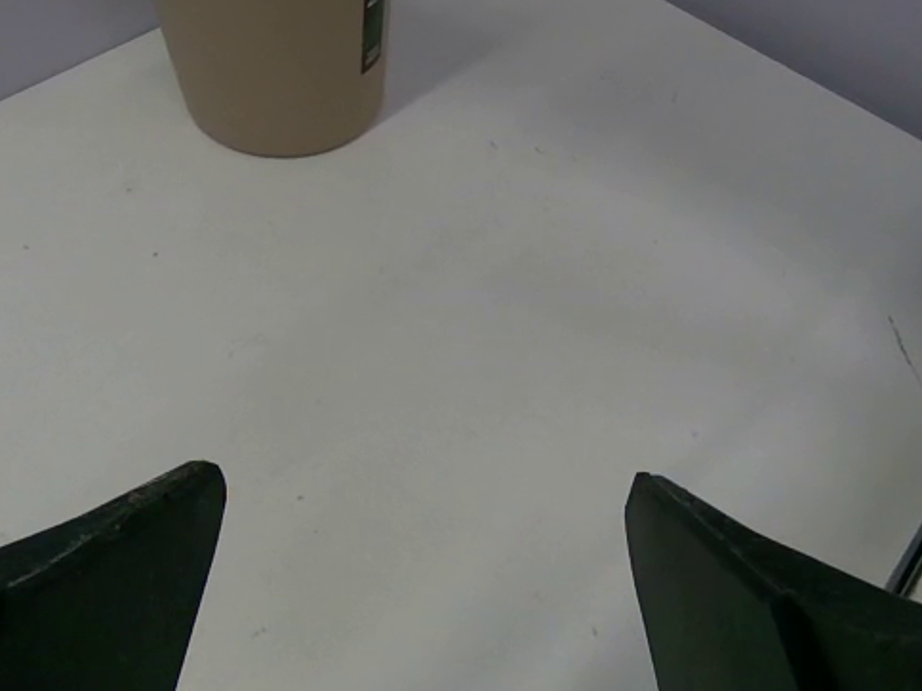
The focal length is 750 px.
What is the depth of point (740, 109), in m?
0.647
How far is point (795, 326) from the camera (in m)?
0.524
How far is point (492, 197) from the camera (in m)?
0.564
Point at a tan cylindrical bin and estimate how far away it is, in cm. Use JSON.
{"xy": [275, 23], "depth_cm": 46.1}
